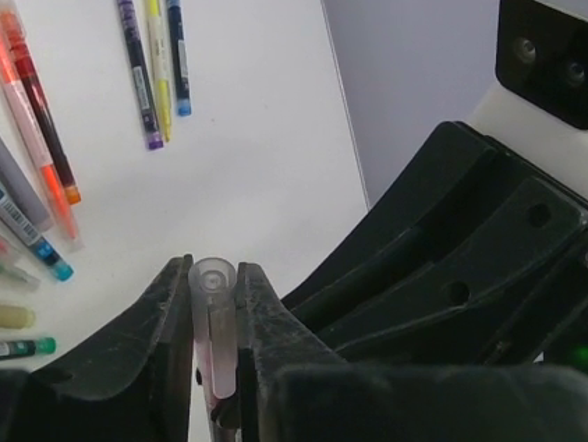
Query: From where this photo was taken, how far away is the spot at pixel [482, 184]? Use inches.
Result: 7.6
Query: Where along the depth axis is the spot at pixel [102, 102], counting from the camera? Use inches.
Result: 13.4
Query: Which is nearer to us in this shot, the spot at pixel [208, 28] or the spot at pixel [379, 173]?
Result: spot at pixel [208, 28]
